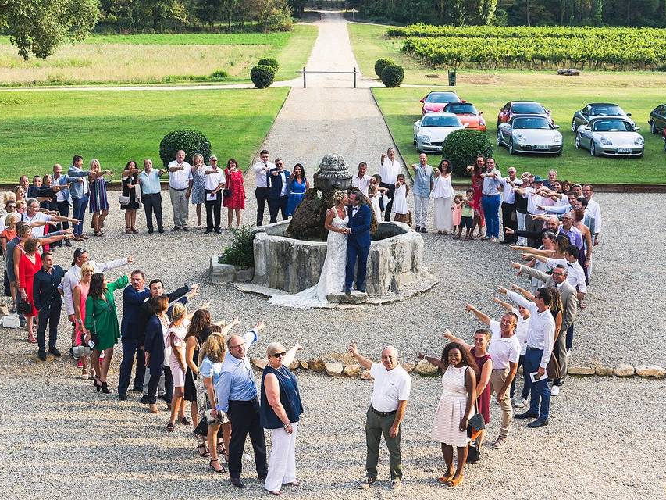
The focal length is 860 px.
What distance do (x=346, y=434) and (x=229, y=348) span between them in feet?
6.65

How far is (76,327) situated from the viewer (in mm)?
11035

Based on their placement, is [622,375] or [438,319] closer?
[622,375]

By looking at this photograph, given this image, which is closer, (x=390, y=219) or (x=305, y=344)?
(x=305, y=344)

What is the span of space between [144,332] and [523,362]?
14.6 ft

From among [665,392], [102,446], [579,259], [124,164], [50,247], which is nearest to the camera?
[102,446]

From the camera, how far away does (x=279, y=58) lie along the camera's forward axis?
6994 centimetres

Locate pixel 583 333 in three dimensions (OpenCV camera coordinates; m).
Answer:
(3.72, 1.25, 12.90)

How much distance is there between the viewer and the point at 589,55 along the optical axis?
67135mm

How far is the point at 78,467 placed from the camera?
8.67 meters

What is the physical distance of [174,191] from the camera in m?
18.4

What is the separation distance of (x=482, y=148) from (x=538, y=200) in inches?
326

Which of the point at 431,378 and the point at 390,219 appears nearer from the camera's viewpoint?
the point at 431,378

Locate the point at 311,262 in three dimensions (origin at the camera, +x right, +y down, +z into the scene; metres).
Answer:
(-0.36, 0.21, 14.30)

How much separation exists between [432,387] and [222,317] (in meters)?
3.89

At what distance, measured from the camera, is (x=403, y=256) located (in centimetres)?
1465

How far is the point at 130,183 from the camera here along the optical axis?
59.2 feet

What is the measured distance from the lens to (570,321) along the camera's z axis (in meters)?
10.7

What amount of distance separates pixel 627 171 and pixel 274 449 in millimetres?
20315

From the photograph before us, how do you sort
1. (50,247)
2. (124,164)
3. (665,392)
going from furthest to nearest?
1. (124,164)
2. (50,247)
3. (665,392)

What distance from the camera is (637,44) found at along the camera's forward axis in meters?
74.0

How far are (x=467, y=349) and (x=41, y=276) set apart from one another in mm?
6086

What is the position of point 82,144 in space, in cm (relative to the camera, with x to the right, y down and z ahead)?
(-848, -358, 2910)
